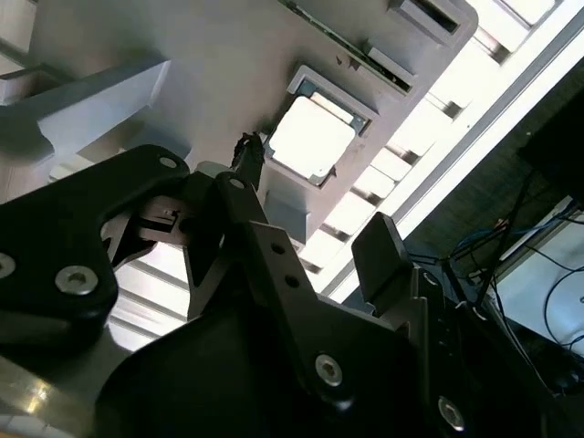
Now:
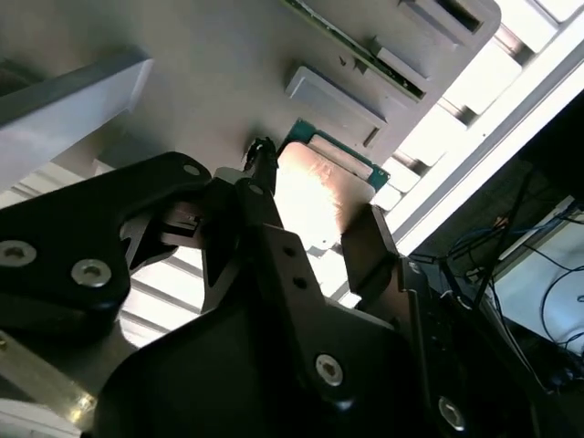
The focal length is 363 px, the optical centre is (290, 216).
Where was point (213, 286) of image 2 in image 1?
on the gripper
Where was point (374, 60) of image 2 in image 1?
[366, 59]
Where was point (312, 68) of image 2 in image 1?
[312, 67]
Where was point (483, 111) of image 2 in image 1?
[466, 105]
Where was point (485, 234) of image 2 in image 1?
[487, 235]
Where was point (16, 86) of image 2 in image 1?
[51, 85]
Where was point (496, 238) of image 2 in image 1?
[497, 239]
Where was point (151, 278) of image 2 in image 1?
[165, 264]
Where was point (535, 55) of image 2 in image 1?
[510, 54]
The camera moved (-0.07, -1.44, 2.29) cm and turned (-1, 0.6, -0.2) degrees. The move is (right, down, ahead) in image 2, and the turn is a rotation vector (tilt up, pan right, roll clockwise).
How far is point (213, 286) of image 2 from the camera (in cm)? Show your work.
Same point in image 1: it moves with the camera, so can't triangulate
Estimated depth: about 10.5 cm
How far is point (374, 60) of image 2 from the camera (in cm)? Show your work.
Same point in image 1: (366, 59)
Lens distortion: small
With the camera's turn undone = (366, 59) rotated by (1, -0.6, 0.2) degrees = (363, 52)
Disparity in x = 363 - 374 = -11 px
Pixels from centre = 363 - 290 = 73 px
Depth = (focal length * move right - pixels from centre * move ahead) / disparity = (363 * (-0.07) - 73 * 2.29) / (-11) = (-25.41 - 167.17) / (-11) = -192.58 / (-11) = 17.5 cm
